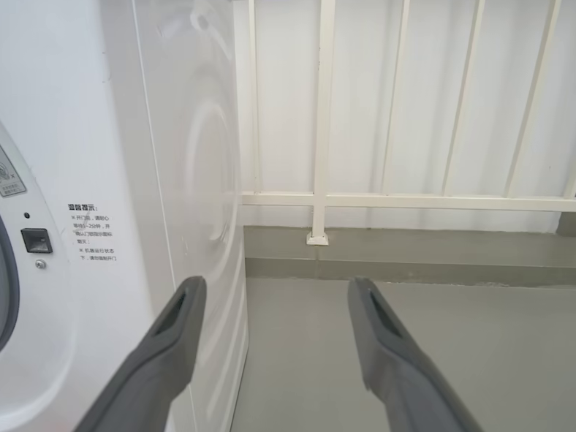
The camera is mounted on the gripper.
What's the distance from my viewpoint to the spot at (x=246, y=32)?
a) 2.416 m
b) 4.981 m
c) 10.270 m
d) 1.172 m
d)
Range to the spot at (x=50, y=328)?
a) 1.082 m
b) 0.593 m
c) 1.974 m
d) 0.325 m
d)
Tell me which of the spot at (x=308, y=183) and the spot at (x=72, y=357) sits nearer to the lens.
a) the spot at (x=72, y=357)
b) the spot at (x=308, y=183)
a)
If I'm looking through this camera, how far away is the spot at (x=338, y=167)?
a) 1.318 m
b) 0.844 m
a)
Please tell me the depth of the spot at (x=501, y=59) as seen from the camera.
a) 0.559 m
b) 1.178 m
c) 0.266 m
b)
